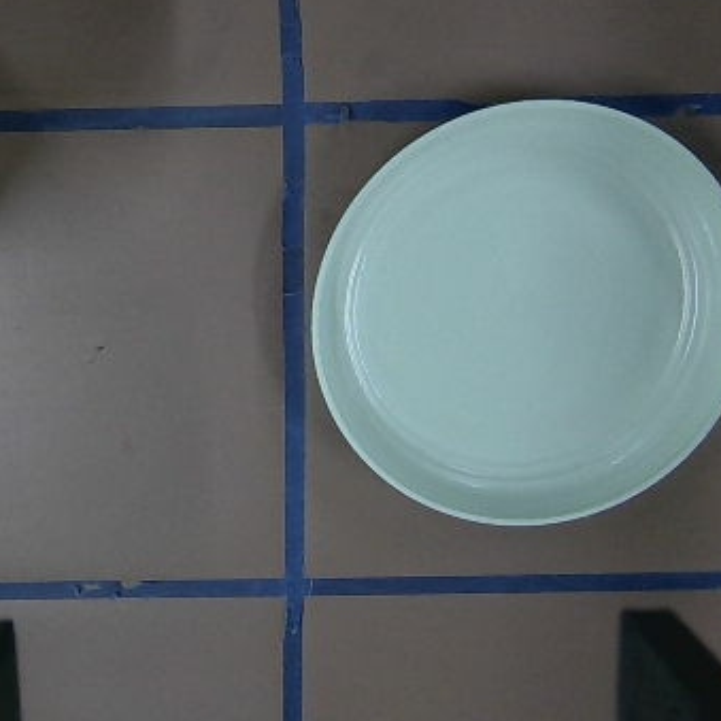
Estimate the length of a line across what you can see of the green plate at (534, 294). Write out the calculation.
Actual span: about 20.0 cm
Edges: (533, 103), (533, 524)
Span in pixels = 524 - 103 = 421 px
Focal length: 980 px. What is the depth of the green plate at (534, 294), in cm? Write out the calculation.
Distance = focal length * actual span / span in pixels = 980 * 20.0 / 421 = 46.6 cm
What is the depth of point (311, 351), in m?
0.476
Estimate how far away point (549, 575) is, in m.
0.501
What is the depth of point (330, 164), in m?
0.454
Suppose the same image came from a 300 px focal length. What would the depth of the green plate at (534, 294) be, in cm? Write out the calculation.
Distance = focal length * actual span / span in pixels = 300 * 20.0 / 421 = 14.3 cm
